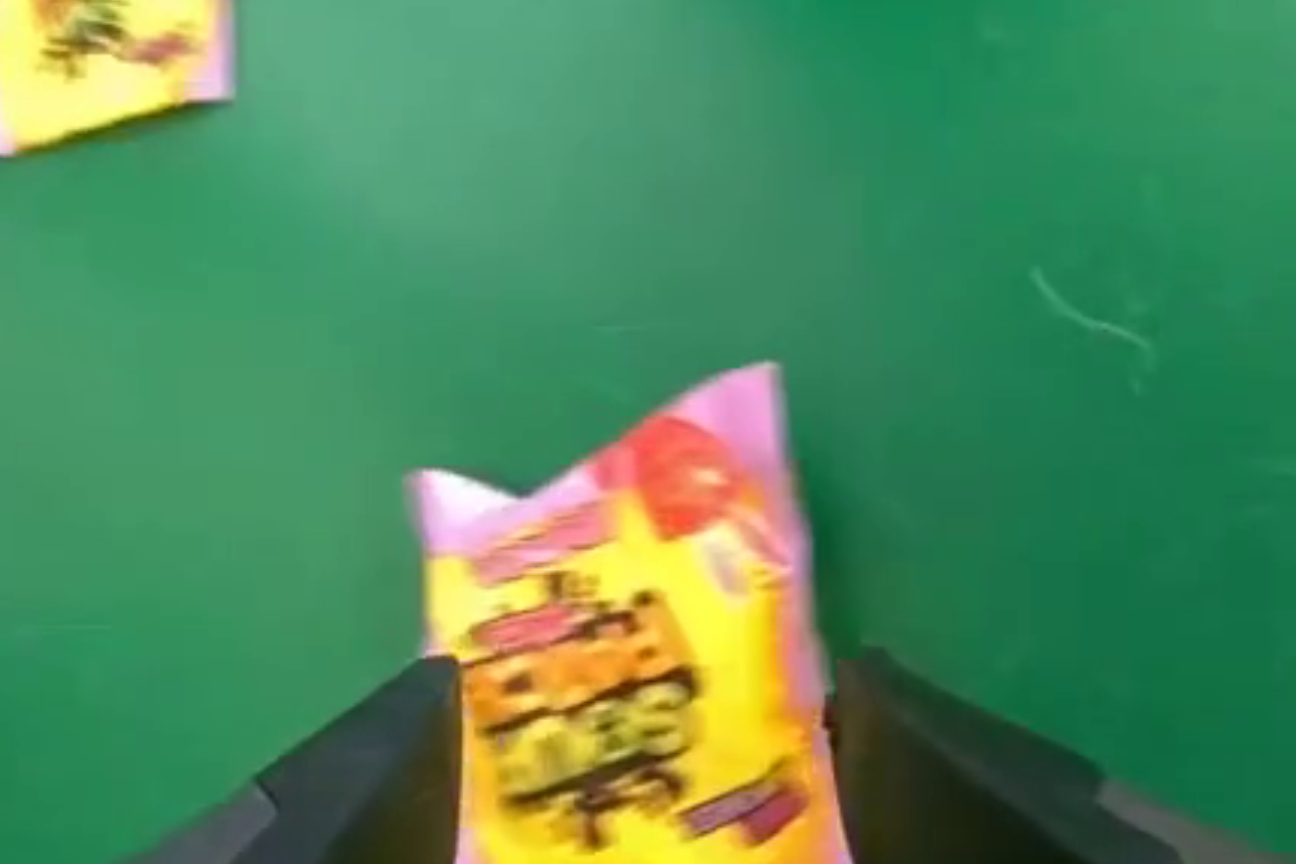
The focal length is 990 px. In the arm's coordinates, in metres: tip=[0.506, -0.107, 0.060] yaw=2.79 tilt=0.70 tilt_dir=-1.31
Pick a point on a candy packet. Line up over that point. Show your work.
Candy packet: pixel (617, 584)
Spot straight below the gripper: (731, 700)
Error right in the image ~ -0.017 m
Error up in the image ~ 0.016 m
Image right, in the arm's axes = (cos(yaw), sin(yaw)) = (cos(2.79), sin(2.79)) = (-0.939, 0.344)
Image up, in the arm's axes = (-sin(yaw), cos(yaw)) = (-0.344, -0.939)
Move = error right * image right + error up * image up = -0.017 * (-0.939, 0.344) + 0.016 * (-0.344, -0.939) = (0.010, -0.021) m
Target = tip + move = (0.506, -0.107) + (0.010, -0.021) = (0.516, -0.128) m
Length of the move = sqrt(0.010**2 + (-0.021)**2) = 0.023 m
Lined up before the move (within 0.02 m)? 0.023 >= 0.02, so no
